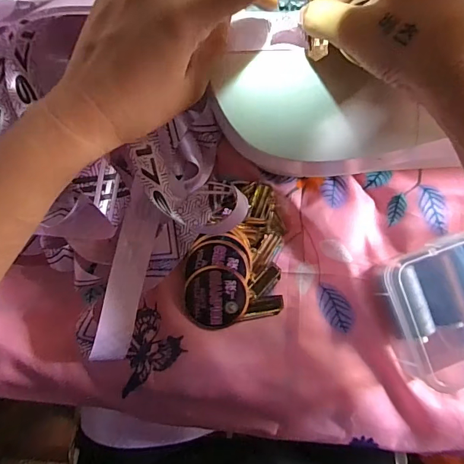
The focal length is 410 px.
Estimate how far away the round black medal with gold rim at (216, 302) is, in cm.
31.7
